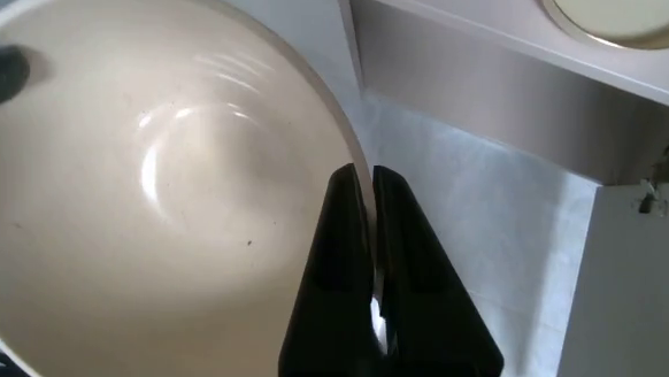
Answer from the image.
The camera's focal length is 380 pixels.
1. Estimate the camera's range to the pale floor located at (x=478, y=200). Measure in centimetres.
64.4 centimetres
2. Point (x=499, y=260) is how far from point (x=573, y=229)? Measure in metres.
0.129 metres
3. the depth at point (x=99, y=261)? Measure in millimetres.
163 millimetres
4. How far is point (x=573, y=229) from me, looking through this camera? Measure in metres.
0.619 metres
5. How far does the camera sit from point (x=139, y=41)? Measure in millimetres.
137 millimetres
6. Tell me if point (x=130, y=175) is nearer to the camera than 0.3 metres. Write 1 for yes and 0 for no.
1
